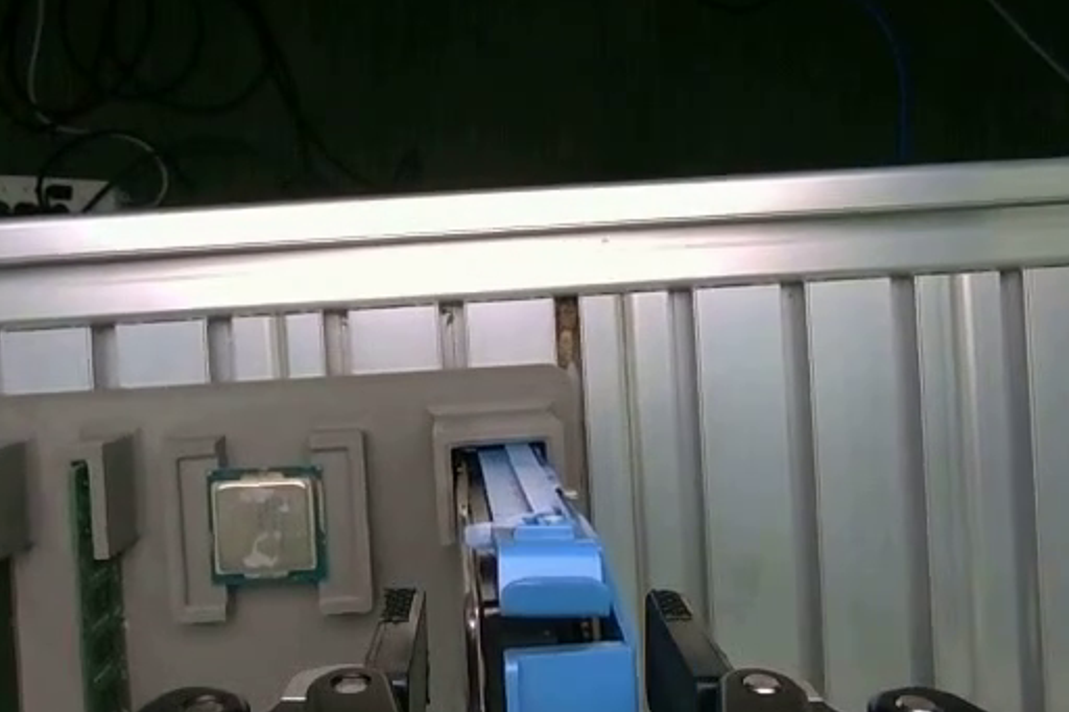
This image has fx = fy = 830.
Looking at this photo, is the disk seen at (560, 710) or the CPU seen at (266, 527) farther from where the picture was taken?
CPU
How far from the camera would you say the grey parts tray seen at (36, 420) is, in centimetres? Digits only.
27.1
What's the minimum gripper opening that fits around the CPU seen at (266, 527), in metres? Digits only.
0.036
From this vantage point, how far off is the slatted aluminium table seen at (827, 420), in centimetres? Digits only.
28.9
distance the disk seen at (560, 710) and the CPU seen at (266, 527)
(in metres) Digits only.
0.159
